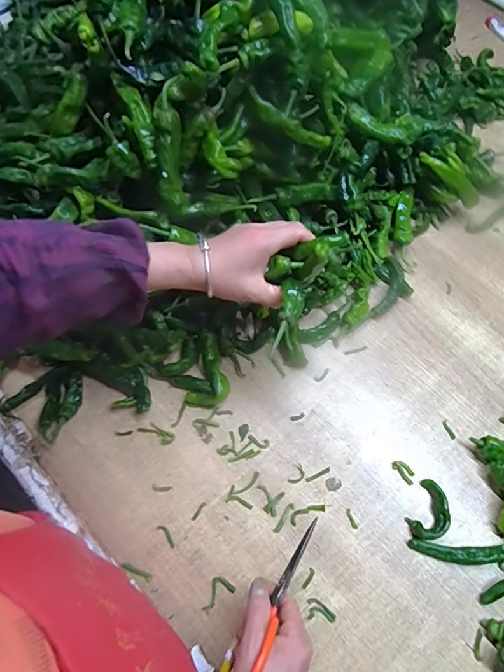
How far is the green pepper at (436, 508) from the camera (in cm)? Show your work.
Edges: (428, 479), (428, 541)
Real size: about 7.4 cm
Size in pixels = 541 - 479 = 62 px
Focal length: about 440 px
Distance = focal length * real size / size in pixels = 440 * 7.4 / 62 = 52.5 cm
